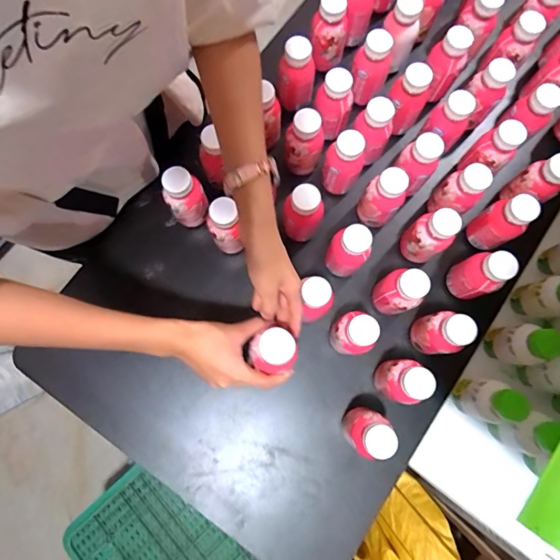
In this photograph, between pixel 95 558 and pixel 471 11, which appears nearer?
pixel 471 11

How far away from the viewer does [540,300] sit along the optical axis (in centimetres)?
61.3

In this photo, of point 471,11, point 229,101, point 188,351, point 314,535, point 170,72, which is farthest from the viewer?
point 471,11

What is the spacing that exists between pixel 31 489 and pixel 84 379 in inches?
36.66

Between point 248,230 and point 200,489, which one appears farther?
point 200,489

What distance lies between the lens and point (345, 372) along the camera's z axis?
2.143ft

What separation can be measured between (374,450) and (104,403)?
1.356ft

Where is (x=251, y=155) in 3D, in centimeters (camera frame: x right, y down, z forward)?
(-2.9, -12.7, 41.7)

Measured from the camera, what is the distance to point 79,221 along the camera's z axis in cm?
61.8

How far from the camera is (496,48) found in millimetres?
675

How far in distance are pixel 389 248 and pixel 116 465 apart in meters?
1.207

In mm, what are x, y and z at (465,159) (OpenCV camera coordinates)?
(299, -194, 660)

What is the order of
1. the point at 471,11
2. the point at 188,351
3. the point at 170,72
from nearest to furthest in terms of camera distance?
the point at 170,72, the point at 188,351, the point at 471,11

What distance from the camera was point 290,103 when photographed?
27.50 inches

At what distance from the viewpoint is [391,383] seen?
55.5 cm

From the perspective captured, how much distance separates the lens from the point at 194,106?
0.636 m

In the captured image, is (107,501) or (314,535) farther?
(107,501)

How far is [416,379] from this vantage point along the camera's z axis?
52.3cm

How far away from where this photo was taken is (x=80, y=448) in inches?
54.19

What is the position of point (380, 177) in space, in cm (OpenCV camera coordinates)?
(14.4, -14.7, 58.5)

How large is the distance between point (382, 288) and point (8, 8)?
0.499 meters

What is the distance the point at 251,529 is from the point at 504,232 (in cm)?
56.7

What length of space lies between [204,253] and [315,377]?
0.285 m
